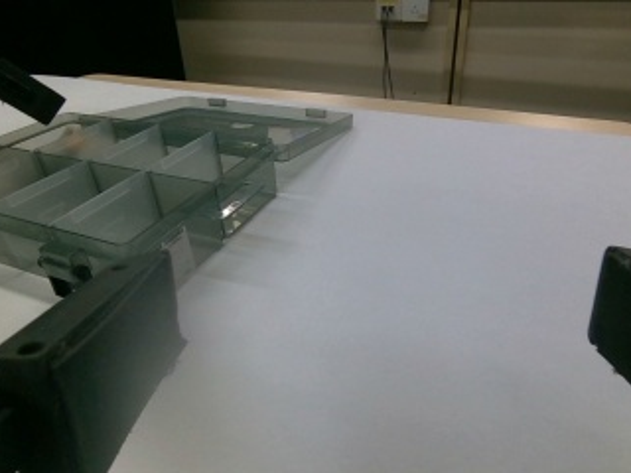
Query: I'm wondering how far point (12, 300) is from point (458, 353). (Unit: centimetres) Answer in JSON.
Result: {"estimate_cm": 22.5}
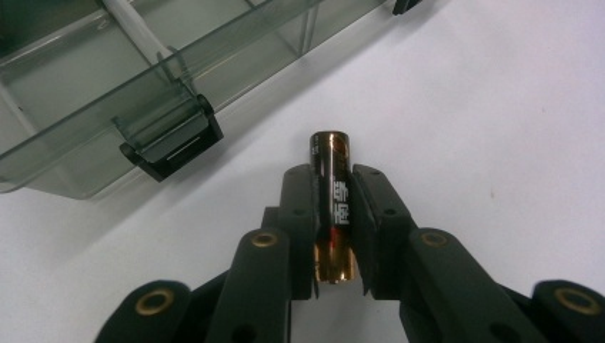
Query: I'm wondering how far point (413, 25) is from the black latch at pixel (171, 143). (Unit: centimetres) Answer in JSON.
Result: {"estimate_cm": 11.8}
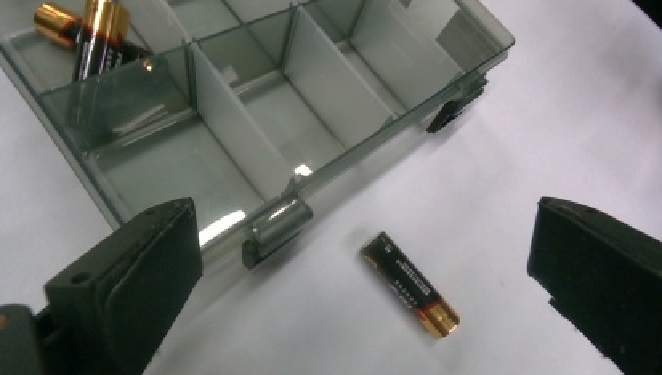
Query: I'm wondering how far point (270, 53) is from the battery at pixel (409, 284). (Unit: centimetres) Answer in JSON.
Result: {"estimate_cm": 11.9}
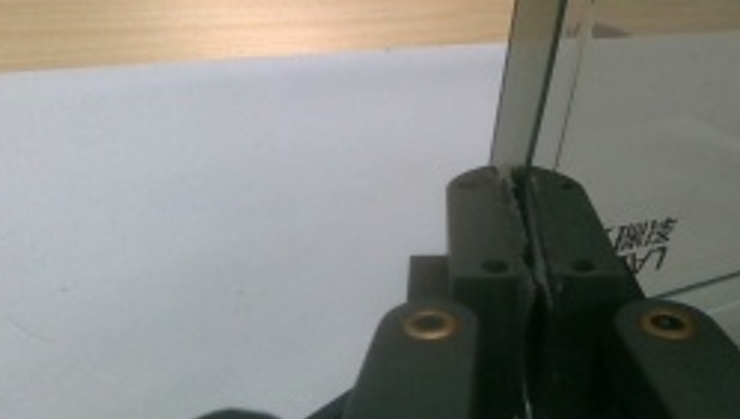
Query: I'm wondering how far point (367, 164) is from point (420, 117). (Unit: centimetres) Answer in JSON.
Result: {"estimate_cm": 3.7}
